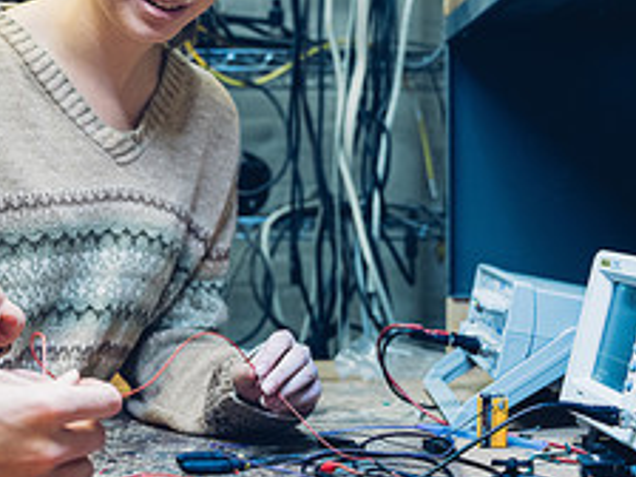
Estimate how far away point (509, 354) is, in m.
1.565
